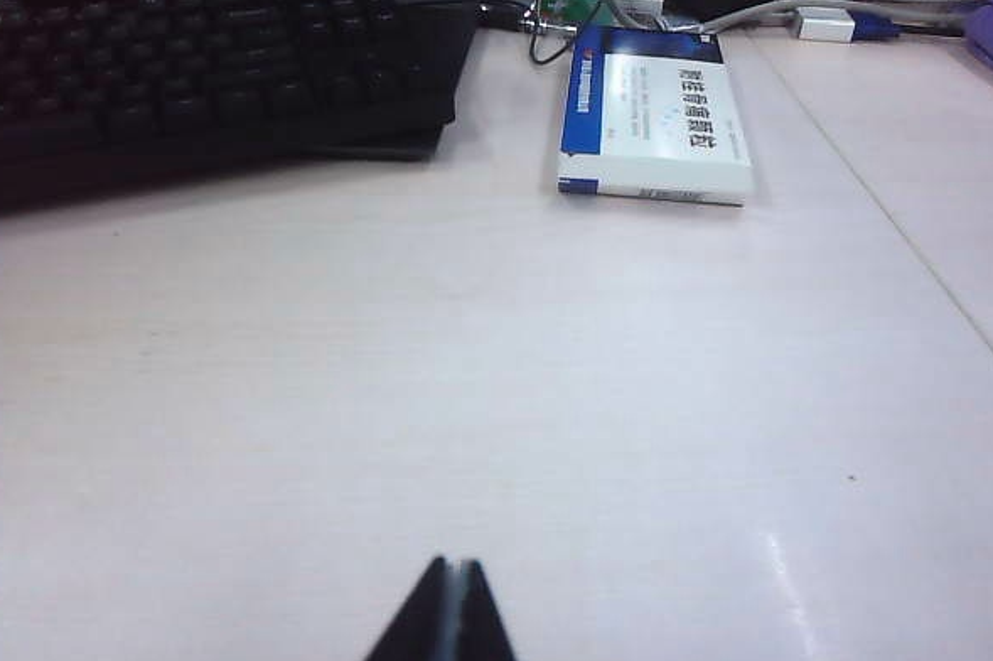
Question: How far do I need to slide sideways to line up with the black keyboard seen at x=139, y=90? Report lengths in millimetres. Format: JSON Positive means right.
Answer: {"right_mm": -177}

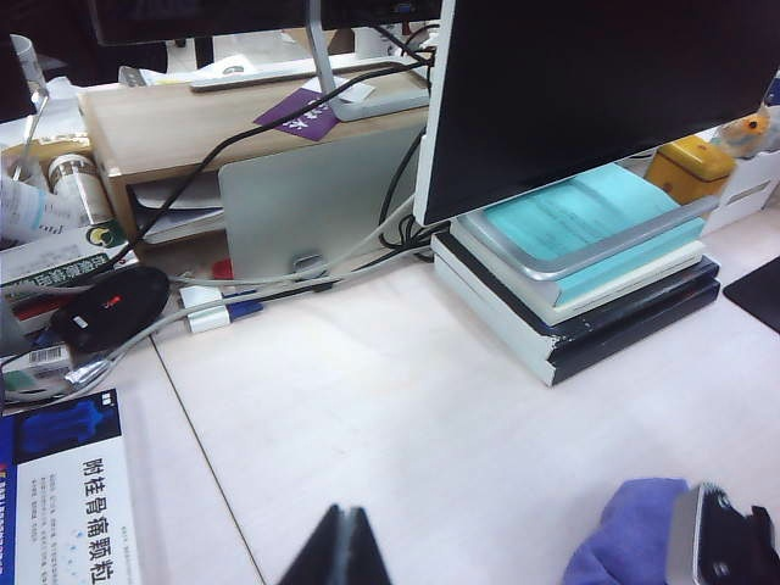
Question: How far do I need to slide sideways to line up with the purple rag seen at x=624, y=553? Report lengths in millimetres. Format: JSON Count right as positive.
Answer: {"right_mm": 166}

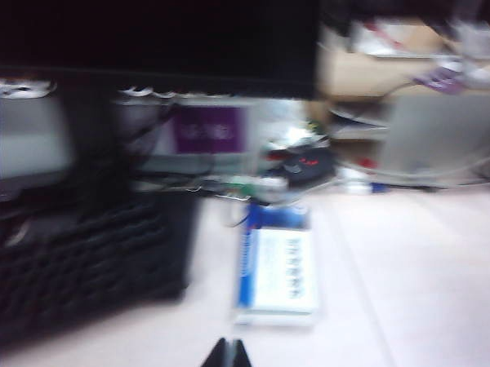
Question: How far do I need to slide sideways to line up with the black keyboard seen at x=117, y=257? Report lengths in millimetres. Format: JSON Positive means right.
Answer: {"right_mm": -173}

